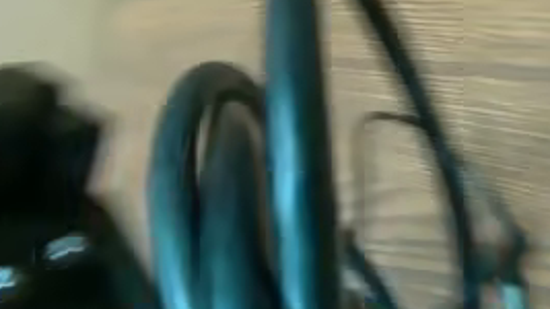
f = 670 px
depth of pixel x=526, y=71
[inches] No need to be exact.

Maybe 16 inches.

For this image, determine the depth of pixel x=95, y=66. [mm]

The camera is 985 millimetres from pixel x=95, y=66.

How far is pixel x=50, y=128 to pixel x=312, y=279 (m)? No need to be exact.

They're about 0.12 metres apart.

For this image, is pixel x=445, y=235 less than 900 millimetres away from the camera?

Yes.

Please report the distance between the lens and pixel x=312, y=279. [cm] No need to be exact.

That's 7 centimetres.

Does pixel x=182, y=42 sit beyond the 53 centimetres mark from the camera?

Yes.

